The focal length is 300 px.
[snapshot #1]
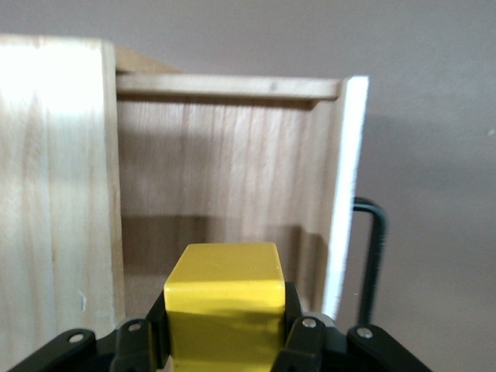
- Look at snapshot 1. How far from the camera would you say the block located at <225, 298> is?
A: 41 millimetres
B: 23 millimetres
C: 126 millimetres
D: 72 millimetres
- C: 126 millimetres
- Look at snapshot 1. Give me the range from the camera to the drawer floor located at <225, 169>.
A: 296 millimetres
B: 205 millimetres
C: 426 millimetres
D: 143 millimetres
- B: 205 millimetres
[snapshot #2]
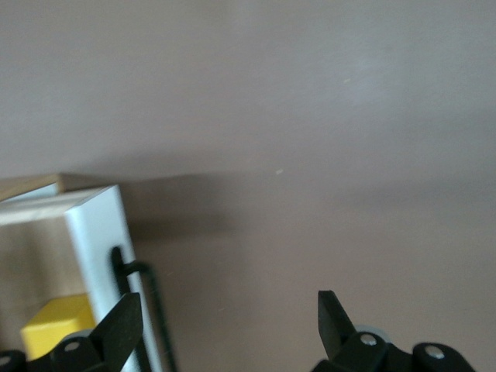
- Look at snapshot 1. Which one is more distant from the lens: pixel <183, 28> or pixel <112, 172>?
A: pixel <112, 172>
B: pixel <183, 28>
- B: pixel <183, 28>
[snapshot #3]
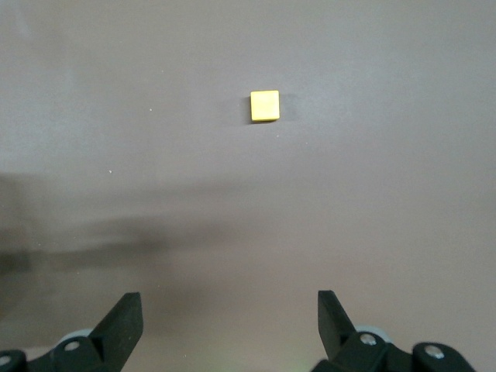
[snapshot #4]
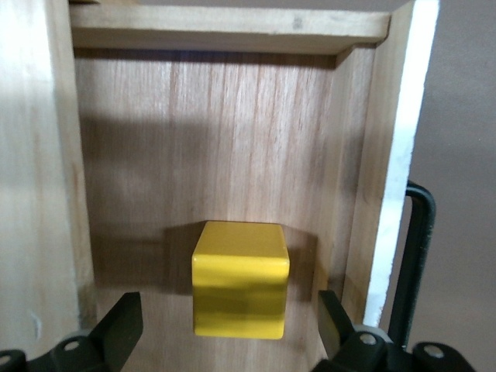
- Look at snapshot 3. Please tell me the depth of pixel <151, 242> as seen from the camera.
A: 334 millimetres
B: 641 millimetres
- B: 641 millimetres
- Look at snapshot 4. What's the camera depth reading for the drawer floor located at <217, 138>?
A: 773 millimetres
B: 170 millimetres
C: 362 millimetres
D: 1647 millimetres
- B: 170 millimetres
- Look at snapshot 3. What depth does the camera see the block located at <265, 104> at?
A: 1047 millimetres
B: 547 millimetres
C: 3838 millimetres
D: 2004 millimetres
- B: 547 millimetres
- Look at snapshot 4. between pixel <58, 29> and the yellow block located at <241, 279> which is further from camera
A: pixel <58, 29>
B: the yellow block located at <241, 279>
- B: the yellow block located at <241, 279>
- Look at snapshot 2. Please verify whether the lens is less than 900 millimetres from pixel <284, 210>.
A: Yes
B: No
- A: Yes
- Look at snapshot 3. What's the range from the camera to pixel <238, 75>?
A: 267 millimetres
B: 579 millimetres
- B: 579 millimetres
